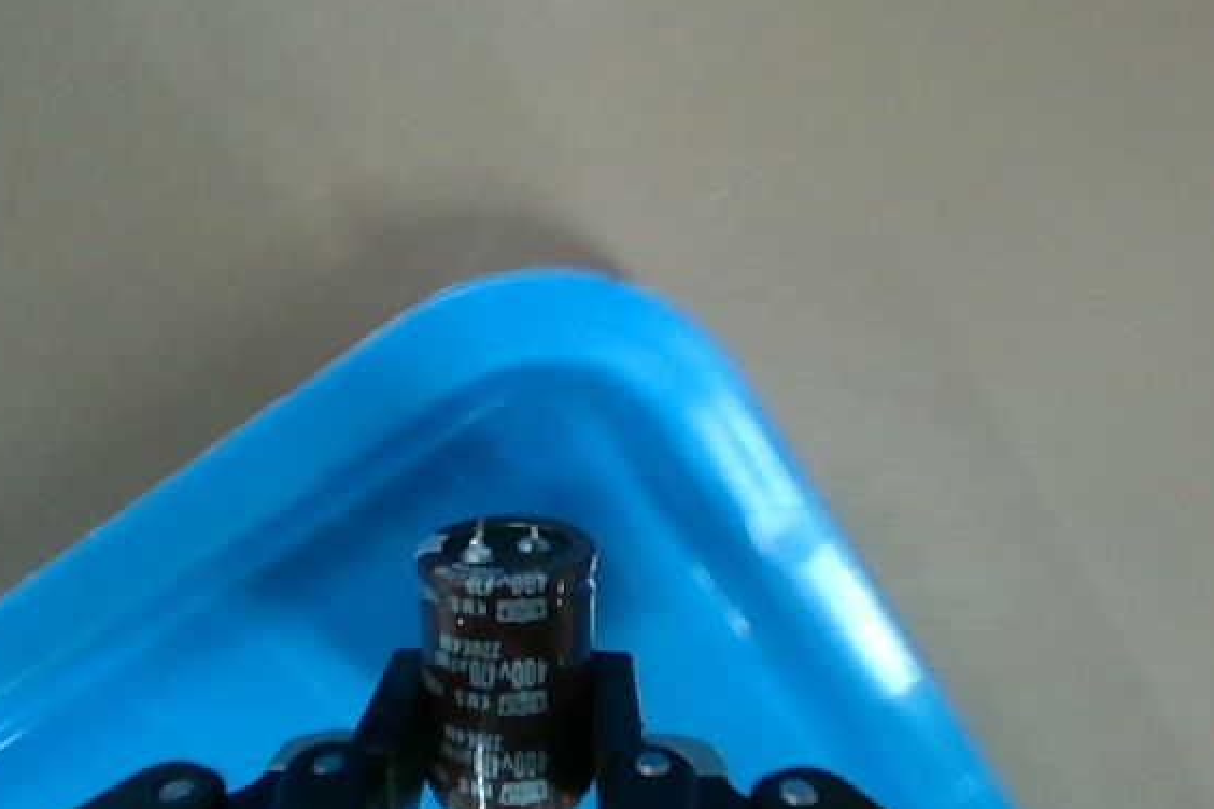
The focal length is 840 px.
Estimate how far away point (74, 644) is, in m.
0.130
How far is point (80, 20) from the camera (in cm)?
14.1
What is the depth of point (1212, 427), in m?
0.164
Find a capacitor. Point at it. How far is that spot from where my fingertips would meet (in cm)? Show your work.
Where the fingertips would meet: pixel (509, 731), depth ≈ 16.4 cm
Capacitor: pixel (504, 579), depth ≈ 12.4 cm
Ahead = object depth − fingertip depth = 12.4 − 16.4 = -4.0 cm
Right of the fingertips ≈ 0.2 cm
Down from the fingertips ≈ -3.8 cm
Distance = √(ahead² + right² + down²) = √((-4.0)² + 0.2² + (-3.8)²) = 5.5 cm
